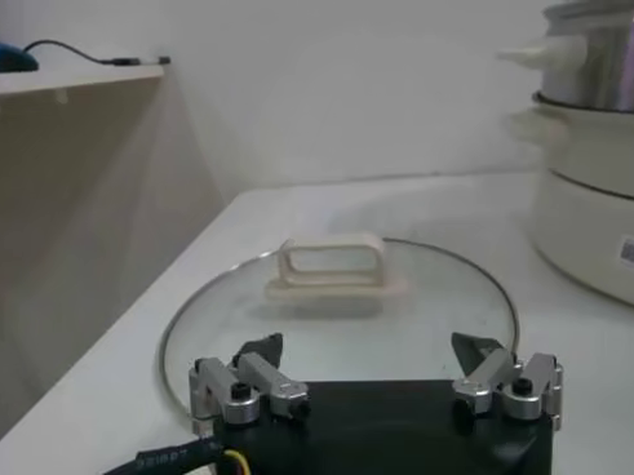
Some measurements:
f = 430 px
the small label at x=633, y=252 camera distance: 0.287 meters.
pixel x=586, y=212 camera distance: 0.315 meters.
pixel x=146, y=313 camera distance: 0.401 meters.
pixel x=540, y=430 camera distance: 0.136 meters.
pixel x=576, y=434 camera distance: 0.218 meters.
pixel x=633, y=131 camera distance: 0.266 meters.
